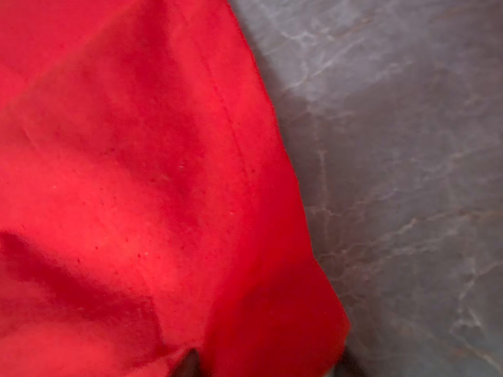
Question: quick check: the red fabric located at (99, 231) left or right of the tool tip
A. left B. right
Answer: A. left

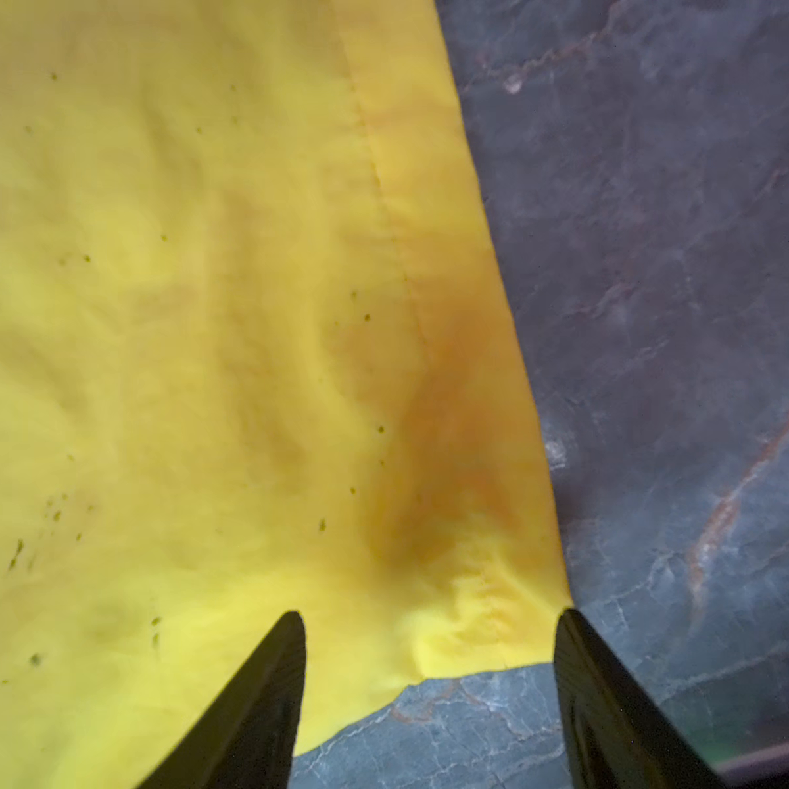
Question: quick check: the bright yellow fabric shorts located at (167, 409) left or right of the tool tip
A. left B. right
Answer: A. left

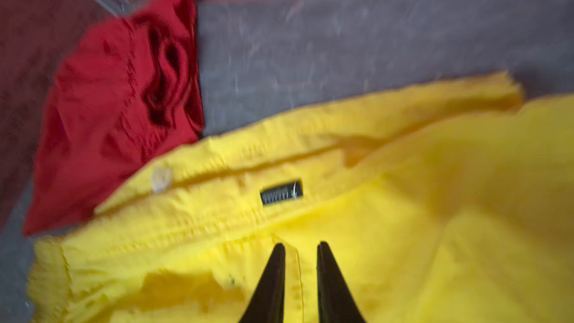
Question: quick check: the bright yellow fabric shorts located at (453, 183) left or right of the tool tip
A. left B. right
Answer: B. right

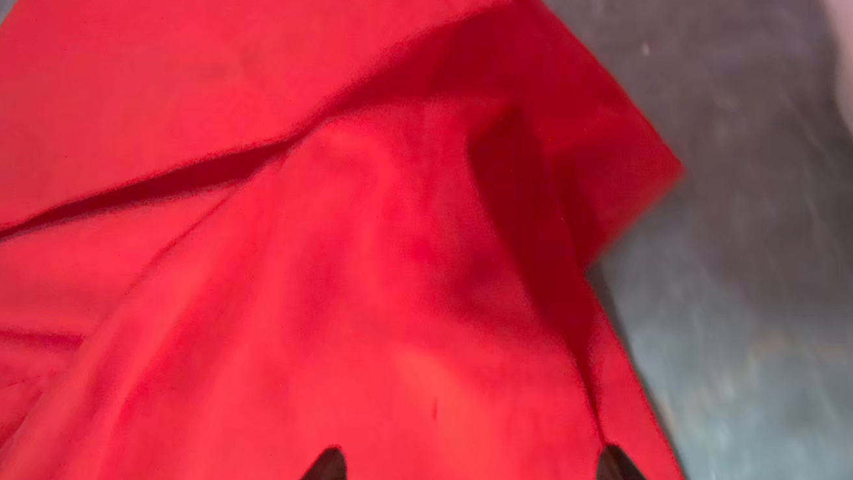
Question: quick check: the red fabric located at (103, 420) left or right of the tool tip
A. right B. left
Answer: B. left

